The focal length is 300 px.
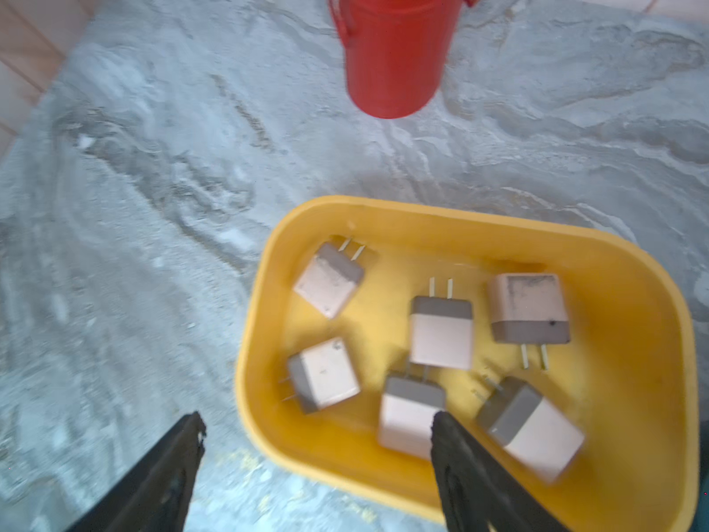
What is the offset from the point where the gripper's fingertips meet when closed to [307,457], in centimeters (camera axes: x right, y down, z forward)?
(-2.0, 5.8, 8.4)

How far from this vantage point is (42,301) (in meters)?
0.271

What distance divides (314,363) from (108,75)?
399 millimetres

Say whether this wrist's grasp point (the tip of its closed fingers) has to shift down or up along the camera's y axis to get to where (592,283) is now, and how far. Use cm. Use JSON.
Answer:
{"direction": "up", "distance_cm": 4.0}

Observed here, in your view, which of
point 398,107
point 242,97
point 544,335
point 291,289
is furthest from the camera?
point 242,97

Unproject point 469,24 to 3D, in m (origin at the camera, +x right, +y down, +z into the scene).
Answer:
(0.110, -0.221, 0.303)

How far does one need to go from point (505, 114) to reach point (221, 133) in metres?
0.273

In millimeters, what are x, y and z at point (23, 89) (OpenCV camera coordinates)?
(-396, -197, 312)

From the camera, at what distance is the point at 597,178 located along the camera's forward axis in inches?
10.41

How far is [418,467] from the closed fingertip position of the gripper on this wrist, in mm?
139

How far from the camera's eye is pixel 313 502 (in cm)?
22.5

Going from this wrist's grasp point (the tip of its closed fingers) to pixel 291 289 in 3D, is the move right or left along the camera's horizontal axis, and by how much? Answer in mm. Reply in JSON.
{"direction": "left", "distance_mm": 44}

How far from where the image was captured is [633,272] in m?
0.178

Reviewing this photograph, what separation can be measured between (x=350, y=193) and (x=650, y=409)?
0.232 metres

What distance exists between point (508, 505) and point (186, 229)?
11.85 inches

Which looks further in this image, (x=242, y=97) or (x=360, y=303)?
(x=242, y=97)

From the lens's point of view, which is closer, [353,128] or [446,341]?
[446,341]

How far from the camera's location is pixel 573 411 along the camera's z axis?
0.738 feet

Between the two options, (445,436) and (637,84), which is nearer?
(445,436)

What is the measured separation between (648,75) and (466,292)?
23.7cm

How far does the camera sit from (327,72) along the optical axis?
0.303m

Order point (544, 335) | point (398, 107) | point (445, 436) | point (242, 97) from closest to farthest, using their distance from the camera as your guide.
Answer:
point (445, 436) → point (544, 335) → point (398, 107) → point (242, 97)

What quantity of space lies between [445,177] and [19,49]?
19.13 inches

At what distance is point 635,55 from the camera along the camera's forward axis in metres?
0.285

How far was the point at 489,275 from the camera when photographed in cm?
24.5

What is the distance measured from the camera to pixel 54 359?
0.258 meters

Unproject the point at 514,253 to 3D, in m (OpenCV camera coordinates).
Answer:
(0.108, -0.008, 0.219)
